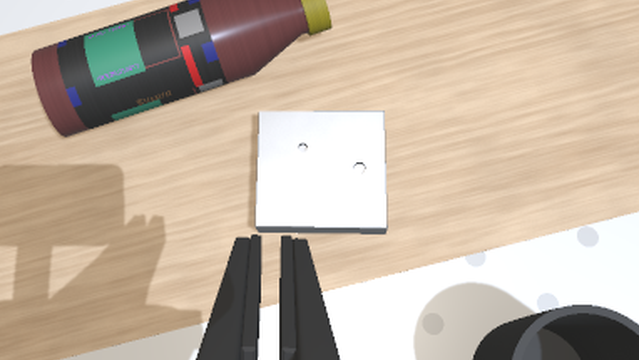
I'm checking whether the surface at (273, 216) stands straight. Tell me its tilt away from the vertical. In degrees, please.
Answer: 89
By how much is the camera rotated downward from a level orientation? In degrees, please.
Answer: 76
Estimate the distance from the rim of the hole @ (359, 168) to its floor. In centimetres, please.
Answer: 0.4
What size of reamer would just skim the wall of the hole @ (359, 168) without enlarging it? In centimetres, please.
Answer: 0.7
